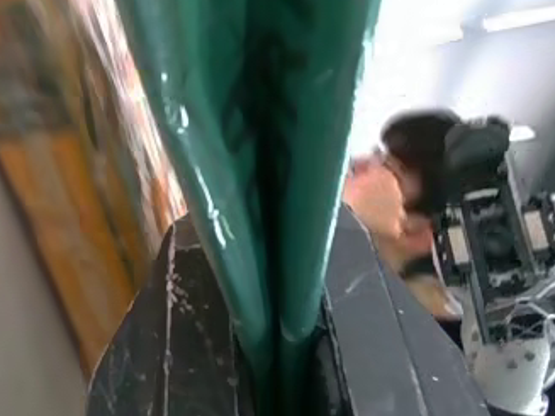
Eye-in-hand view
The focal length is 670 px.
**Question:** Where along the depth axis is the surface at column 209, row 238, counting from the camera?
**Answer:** It's about 6.2cm away.

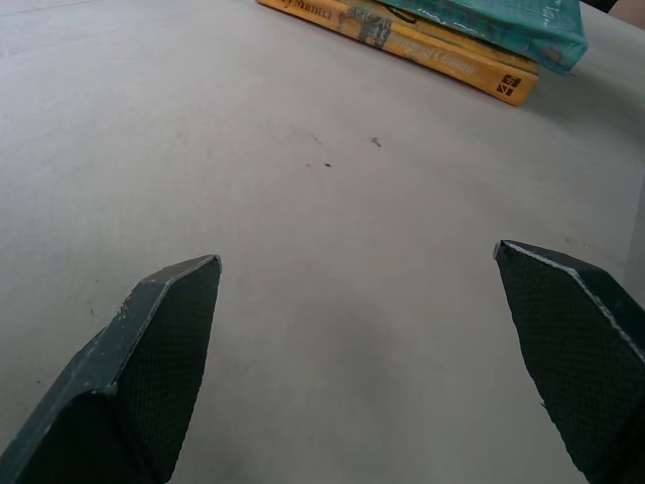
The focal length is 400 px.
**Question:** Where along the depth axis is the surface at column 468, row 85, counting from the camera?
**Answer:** It's about 30.1cm away.

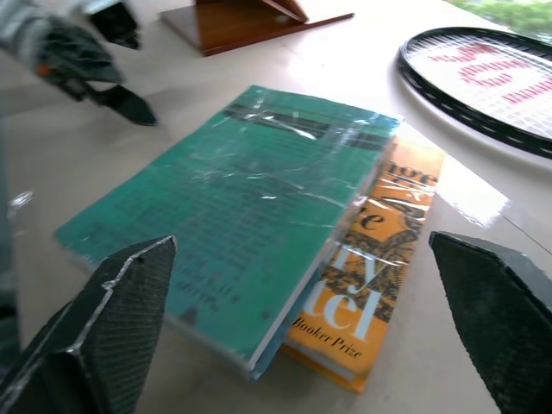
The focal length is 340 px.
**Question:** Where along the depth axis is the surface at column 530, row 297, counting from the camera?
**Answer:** It's about 6.2cm away.

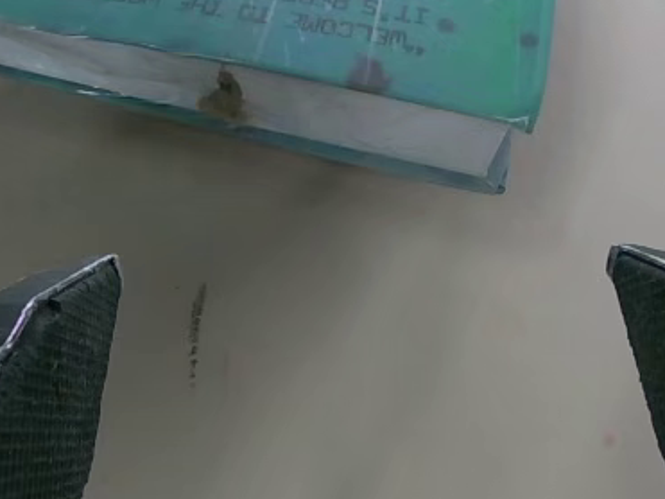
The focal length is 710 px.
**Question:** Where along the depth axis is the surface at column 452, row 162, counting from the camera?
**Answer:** It's about 17.1cm away.

